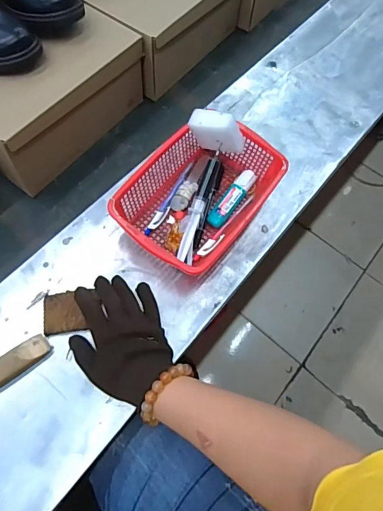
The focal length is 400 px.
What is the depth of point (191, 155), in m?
0.519
